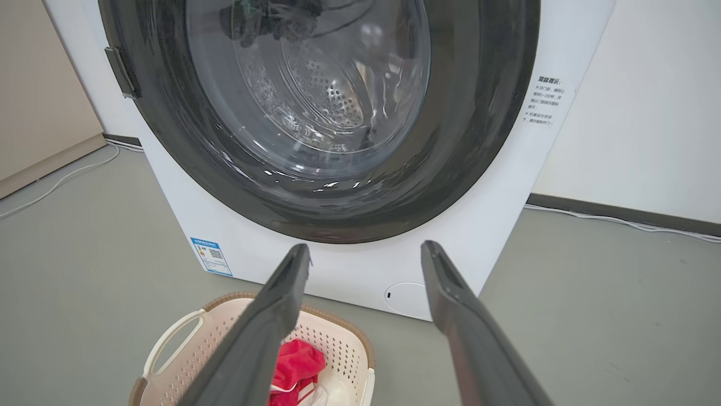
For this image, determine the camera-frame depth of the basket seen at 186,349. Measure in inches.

17.0 inches

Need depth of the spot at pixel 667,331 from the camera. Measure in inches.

21.5 inches

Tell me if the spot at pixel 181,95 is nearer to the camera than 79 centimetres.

yes

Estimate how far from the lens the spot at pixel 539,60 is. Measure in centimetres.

25.6 centimetres

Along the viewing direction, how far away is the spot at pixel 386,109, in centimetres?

35.5 centimetres

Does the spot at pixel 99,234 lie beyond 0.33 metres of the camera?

yes

